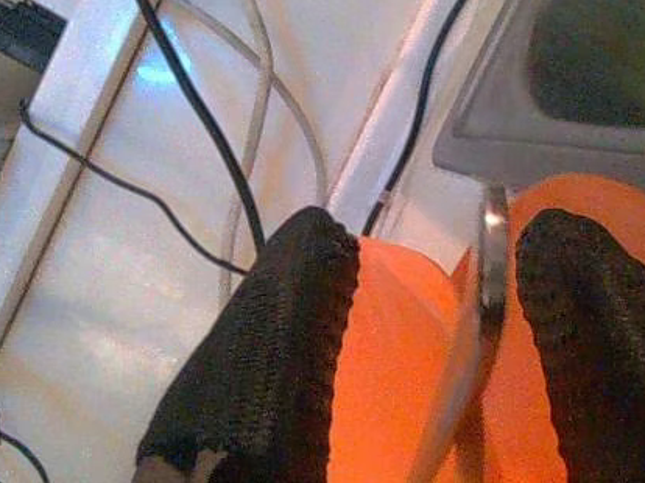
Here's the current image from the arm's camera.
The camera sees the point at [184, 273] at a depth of forty-six centimetres.
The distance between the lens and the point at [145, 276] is forty-six centimetres.
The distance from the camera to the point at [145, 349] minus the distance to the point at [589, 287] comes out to thirty-nine centimetres.
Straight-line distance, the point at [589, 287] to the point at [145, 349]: forty-three centimetres.
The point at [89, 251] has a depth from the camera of forty-five centimetres.
